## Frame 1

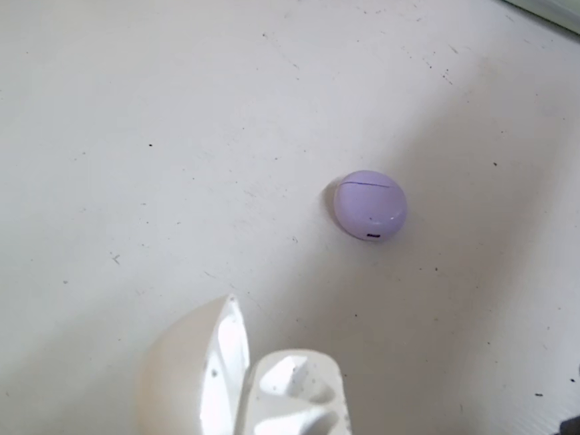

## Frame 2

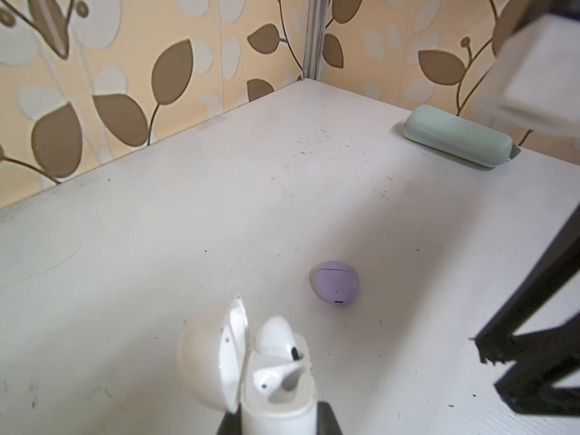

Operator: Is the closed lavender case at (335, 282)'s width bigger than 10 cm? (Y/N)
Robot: N
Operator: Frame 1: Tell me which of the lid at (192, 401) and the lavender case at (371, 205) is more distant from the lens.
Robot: the lavender case
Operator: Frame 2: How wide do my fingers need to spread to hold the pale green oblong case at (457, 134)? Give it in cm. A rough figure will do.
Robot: 6 cm
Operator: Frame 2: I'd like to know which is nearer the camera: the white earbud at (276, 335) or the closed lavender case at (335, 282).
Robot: the white earbud
